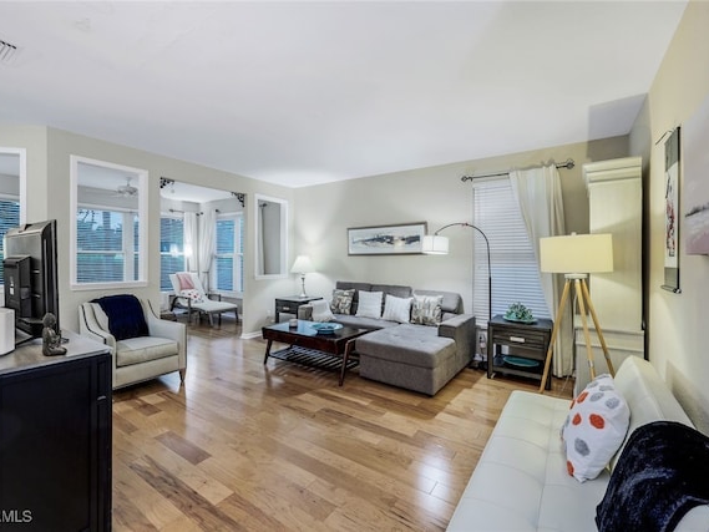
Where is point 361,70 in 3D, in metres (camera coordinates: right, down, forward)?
(0.05, -1.32, 2.32)

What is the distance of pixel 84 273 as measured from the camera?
579cm

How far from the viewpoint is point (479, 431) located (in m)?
2.57

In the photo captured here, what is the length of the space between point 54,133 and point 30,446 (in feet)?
10.7

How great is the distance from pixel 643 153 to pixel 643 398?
2331 millimetres

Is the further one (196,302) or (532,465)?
(196,302)

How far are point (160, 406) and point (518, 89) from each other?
386 cm

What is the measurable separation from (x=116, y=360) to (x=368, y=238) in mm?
3440

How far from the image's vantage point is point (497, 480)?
1392 mm

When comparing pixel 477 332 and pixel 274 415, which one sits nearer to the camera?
pixel 274 415

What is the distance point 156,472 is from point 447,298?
3407 mm

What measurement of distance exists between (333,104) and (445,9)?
4.03 ft

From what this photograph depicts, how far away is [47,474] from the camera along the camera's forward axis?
132cm

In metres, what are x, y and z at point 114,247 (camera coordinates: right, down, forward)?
(-4.32, -0.34, 6.06)

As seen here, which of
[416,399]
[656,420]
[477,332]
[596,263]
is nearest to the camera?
[656,420]

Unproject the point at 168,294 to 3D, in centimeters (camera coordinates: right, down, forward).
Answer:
(-384, 59, 700)

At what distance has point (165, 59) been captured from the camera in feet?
7.12

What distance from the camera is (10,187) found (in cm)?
500

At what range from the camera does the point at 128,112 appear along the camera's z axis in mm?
2951

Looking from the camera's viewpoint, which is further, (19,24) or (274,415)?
(274,415)

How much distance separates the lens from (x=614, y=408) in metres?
1.44

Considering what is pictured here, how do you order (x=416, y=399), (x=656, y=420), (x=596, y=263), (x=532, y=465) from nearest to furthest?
(x=656, y=420) < (x=532, y=465) < (x=596, y=263) < (x=416, y=399)

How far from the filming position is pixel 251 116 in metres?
3.05
